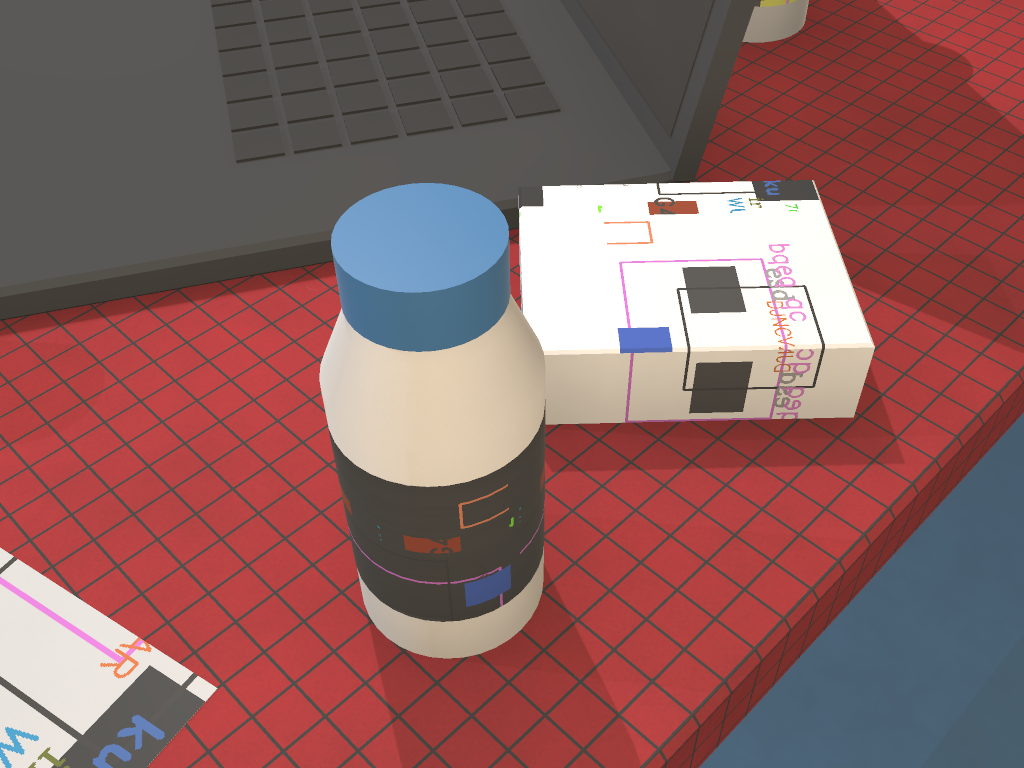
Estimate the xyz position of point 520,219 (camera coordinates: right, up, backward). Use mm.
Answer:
(2, 47, -308)

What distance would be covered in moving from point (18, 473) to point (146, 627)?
6.4 centimetres

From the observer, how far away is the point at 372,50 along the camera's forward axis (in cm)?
40.7

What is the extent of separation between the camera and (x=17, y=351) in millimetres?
311

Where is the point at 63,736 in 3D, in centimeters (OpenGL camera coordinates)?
(-9.4, -7.4, -22.8)

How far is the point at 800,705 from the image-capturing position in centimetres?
115.3

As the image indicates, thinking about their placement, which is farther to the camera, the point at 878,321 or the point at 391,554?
the point at 878,321

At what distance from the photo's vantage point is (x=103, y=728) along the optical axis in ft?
0.750

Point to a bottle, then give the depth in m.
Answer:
(437,420), 0.188 m

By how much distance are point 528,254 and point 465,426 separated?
0.378ft

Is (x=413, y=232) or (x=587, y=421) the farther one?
(x=587, y=421)

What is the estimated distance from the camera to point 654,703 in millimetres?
231

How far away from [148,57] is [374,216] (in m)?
0.263

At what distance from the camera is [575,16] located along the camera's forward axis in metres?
0.418

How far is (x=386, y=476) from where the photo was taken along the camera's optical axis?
0.197 metres

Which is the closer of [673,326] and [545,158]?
[673,326]

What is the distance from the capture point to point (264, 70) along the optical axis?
39.7 centimetres

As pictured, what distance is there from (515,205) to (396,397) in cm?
16.5
